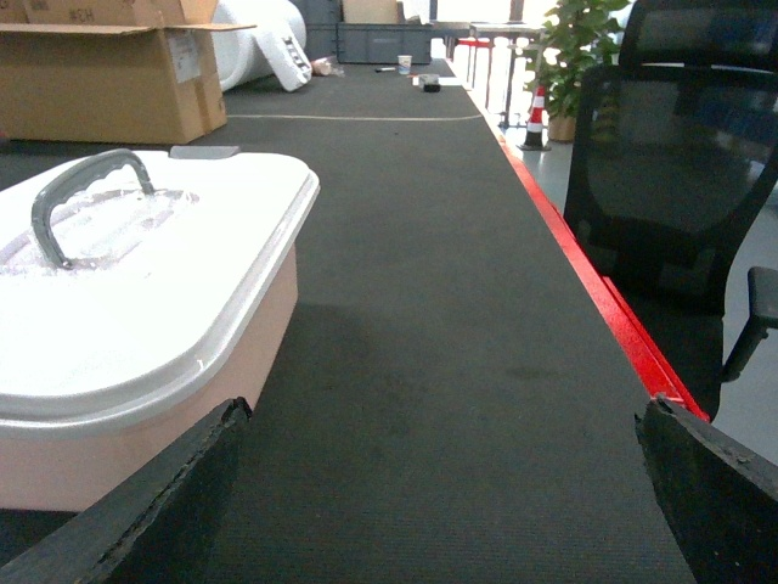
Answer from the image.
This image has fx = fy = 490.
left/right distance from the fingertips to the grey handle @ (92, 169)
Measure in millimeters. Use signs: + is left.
218
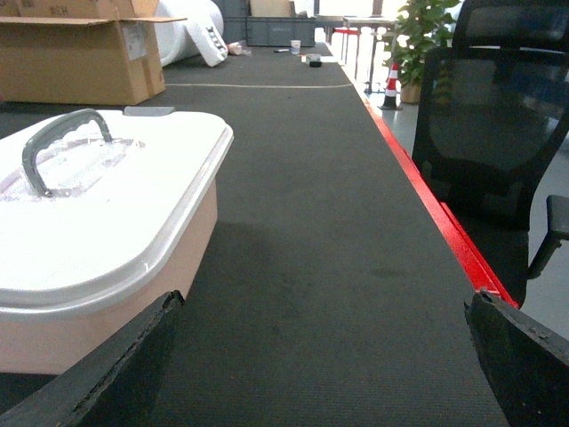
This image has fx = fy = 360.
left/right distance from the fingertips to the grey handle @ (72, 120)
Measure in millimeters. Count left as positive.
216
